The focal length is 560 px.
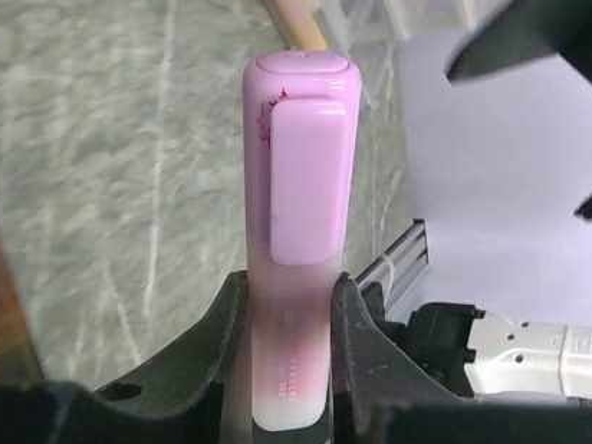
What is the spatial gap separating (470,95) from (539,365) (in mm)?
401

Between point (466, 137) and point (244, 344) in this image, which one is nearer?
point (244, 344)

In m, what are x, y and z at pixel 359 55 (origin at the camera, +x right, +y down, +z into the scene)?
(0.073, -0.189, 0.636)

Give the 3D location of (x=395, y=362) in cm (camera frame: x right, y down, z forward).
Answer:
(1.6, 2.2, 8.8)

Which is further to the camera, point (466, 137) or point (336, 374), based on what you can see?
point (466, 137)

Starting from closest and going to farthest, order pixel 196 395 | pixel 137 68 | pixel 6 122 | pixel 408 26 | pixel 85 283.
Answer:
pixel 196 395 → pixel 6 122 → pixel 85 283 → pixel 137 68 → pixel 408 26

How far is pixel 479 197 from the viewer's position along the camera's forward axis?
78.4cm

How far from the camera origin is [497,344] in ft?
1.609

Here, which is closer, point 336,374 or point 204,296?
point 336,374

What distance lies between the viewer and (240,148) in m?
0.451

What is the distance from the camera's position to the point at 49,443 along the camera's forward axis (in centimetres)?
3.7

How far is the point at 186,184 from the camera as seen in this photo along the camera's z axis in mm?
399

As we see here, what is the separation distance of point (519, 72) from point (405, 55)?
152mm

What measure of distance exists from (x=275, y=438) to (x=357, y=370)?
451mm

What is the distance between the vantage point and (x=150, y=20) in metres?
0.366

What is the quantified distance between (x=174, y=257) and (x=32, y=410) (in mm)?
365

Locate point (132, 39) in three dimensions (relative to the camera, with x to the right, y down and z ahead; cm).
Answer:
(-10.1, -11.4, 35.5)

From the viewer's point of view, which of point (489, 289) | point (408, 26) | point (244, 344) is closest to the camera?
point (244, 344)

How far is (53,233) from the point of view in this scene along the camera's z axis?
1.024 feet

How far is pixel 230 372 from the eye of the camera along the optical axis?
0.279 feet

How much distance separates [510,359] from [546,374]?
0.101ft

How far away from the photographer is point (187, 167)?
400 mm
